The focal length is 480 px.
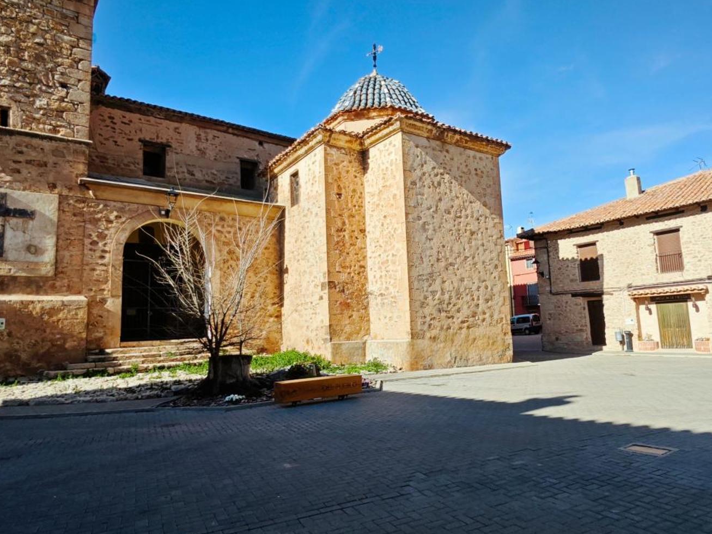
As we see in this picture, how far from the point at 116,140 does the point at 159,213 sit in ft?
12.0

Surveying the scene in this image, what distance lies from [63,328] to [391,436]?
32.0ft

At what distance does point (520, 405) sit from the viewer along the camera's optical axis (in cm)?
690

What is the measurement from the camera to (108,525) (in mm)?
3229

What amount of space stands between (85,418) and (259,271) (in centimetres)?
798

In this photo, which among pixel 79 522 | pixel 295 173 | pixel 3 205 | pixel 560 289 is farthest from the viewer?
pixel 560 289

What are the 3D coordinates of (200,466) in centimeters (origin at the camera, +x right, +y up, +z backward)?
(-138, -180, -449)

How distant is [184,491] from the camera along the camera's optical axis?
3.82 m

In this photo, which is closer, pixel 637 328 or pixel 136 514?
pixel 136 514

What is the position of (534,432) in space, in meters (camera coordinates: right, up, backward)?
(1.97, -1.82, -5.11)

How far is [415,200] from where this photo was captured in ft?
41.6

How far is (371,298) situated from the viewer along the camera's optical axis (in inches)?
523

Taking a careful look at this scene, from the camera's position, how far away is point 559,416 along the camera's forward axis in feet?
19.6

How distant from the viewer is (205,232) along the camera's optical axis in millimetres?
14230

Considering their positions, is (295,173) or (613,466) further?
(295,173)

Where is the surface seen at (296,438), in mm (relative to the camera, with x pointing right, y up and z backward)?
(-639, -1917, -5465)

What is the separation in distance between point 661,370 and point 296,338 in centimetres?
957

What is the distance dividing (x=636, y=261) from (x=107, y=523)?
19390mm

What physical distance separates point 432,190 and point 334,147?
3.00 m

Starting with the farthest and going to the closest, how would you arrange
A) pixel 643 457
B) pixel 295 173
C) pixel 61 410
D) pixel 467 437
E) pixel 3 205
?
pixel 295 173
pixel 3 205
pixel 61 410
pixel 467 437
pixel 643 457

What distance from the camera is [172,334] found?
14825mm

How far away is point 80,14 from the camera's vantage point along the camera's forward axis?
534 inches

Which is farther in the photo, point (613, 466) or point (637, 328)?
point (637, 328)
